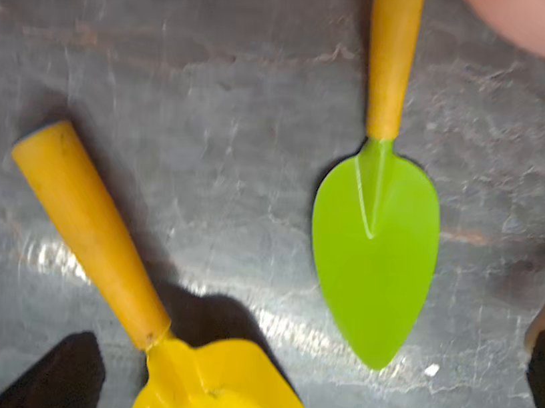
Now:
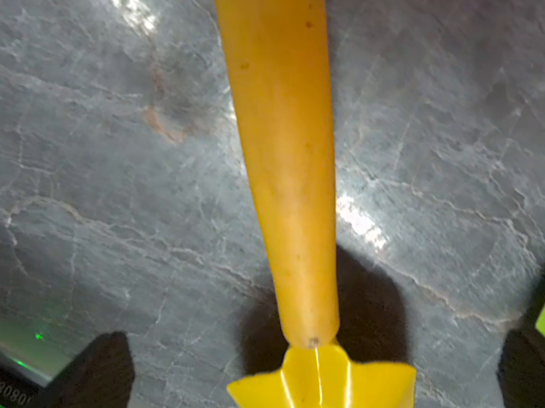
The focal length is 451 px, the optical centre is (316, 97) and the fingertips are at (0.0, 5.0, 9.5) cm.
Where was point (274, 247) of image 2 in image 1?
[98, 283]
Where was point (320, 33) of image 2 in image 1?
[78, 155]
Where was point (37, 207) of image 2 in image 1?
out of view
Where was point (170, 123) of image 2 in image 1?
[32, 254]
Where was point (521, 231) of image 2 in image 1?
[281, 218]
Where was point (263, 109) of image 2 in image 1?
[57, 205]
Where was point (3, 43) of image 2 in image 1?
out of view
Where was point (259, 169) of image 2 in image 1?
[69, 240]
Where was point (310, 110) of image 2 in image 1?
[84, 193]
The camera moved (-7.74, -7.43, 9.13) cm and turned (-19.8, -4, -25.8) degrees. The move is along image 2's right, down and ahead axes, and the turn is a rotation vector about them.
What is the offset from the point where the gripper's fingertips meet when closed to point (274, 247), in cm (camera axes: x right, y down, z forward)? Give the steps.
In image 1: (98, 283)
Lens distortion: small
With the camera's turn undone = (98, 283) rotated by (19.8, 4, 25.8) degrees = (122, 23)
Shift in y = 23 − 247 = -224 px
Pixels from centre = 23 − 97 = -74 px
Depth = (focal length × move down − pixels from centre × move ahead) ÷ shift = (451 × (-7.43) − (-74) × 9.13) ÷ (-224) = (-3350.93 − (-675.62)) ÷ (-224) = -2675.31 ÷ (-224) = 11.9 cm
Right of the camera ≈ -1.1 cm
Down from the camera ≈ 3.7 cm
Offset = (right, down, depth) − fingertips = (-1.1, 3.7, 11.9) − (0.0, 5.0, 9.5) = (-1.1, -1.3, 2.4) cm
If I closed now, would that point be between the fingertips? no
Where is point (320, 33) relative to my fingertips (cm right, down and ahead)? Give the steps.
In image 1: (78, 155)
Lens distortion: small
With the camera's turn undone = (78, 155) rotated by (19.8, 4, 25.8) degrees = (138, -103)
Shift in x = 138 − 320 = -182 px
Pixels from centre = 138 − 316 = -178 px
Depth = (focal length × move right − pixels from centre × move ahead) ÷ shift = (451 × (-7.74) − (-178) × 9.13) ÷ (-182) = (-3490.74 − (-1625.14)) ÷ (-182) = -1865.6 ÷ (-182) = 10.3 cm
Right of the camera = (x − centre x) × depth ÷ focal length = (320 − 316) × 10.3 ÷ 451 = 0.1 cm
Down from the camera = (y − centre y) × depth ÷ focal length = (33 − 97) × 10.3 ÷ 451 = -1.5 cm
Offset = (right, down, depth) − fingertips = (0.1, -1.5, 10.3) − (0.0, 5.0, 9.5) = (0.1, -6.5, 0.8) cm
If I closed now, would that point be between the fingertips? no
